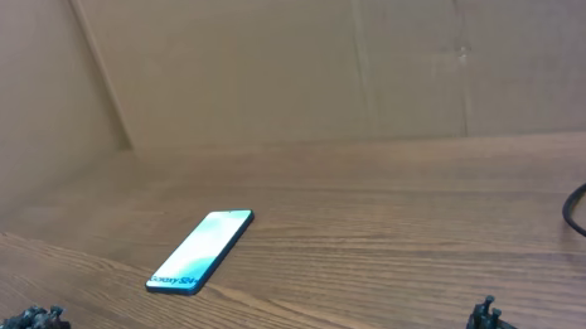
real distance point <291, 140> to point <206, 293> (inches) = 16.1
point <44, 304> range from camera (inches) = 19.1
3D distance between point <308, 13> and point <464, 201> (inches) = 15.0
